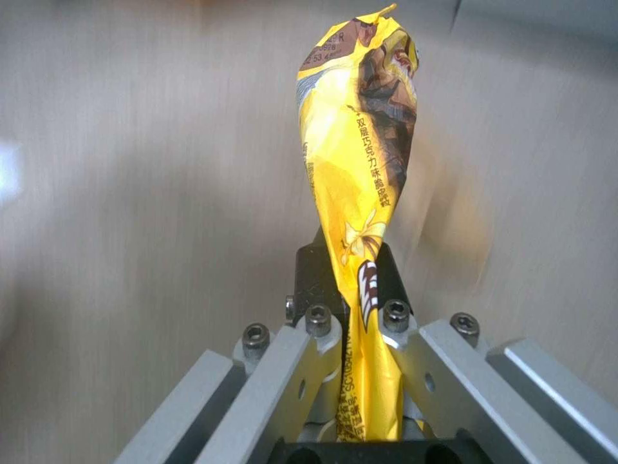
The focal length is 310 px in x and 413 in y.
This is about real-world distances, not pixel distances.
the spot at (547, 318) to the spot at (104, 311) dist = 34.1 cm
d(the spot at (588, 323), the spot at (125, 315)) = 35.4 cm
range the spot at (74, 392) to the spot at (79, 274) = 7.3 cm
the spot at (547, 318) camera distance = 23.8 cm
